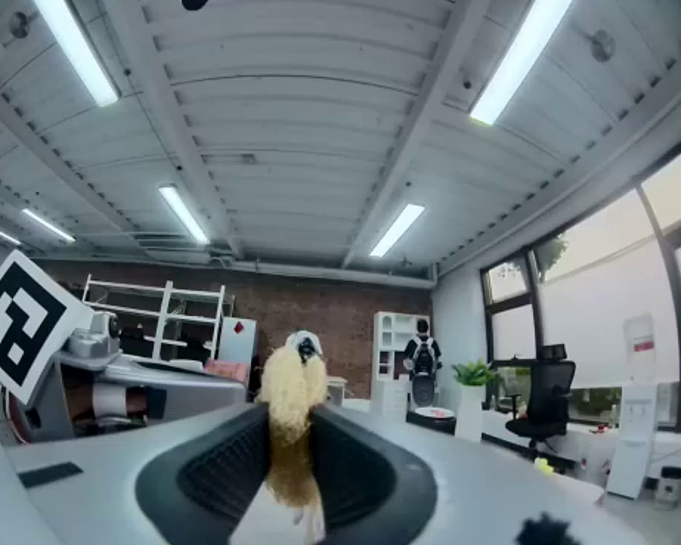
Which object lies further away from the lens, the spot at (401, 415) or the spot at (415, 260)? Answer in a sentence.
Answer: The spot at (415, 260) is the more distant one.
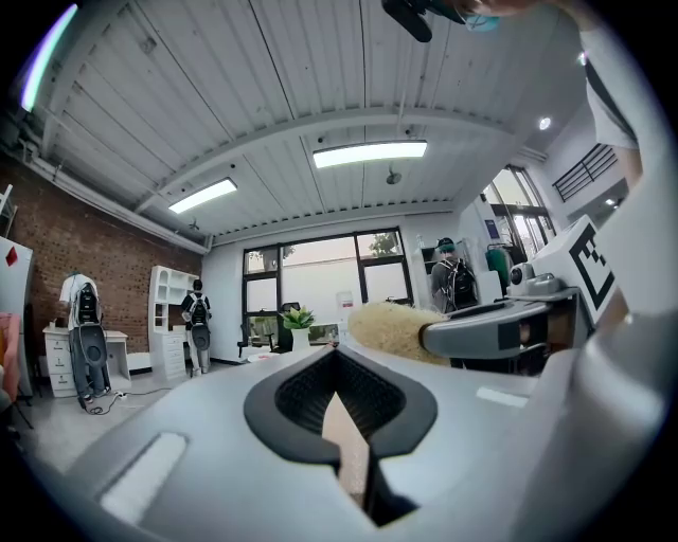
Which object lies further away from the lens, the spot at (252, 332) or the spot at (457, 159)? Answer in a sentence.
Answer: The spot at (252, 332) is the more distant one.
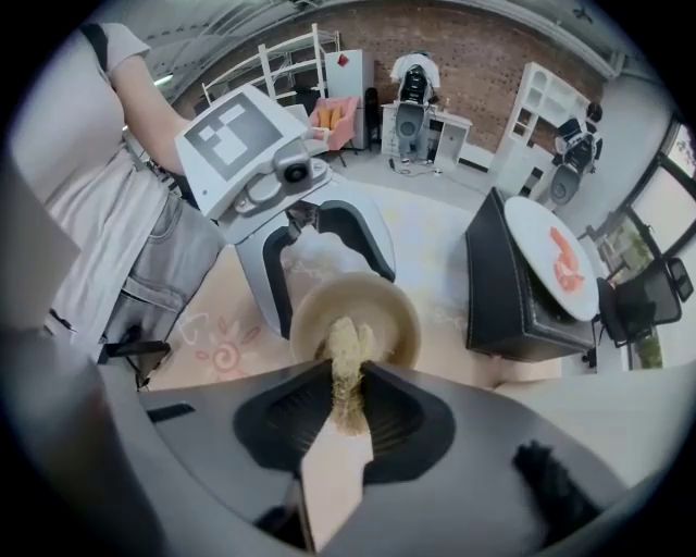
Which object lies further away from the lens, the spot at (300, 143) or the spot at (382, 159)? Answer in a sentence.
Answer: The spot at (382, 159) is the more distant one.
